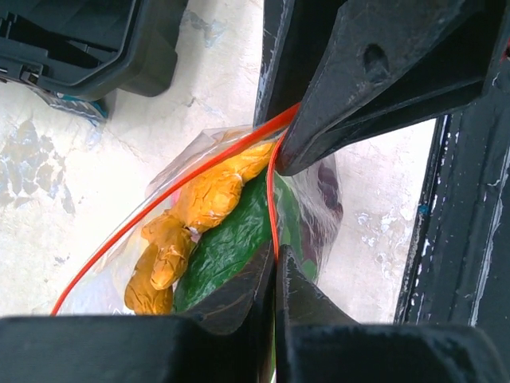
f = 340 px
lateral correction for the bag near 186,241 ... left: 5.4 cm
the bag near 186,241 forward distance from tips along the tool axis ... 2.8 cm
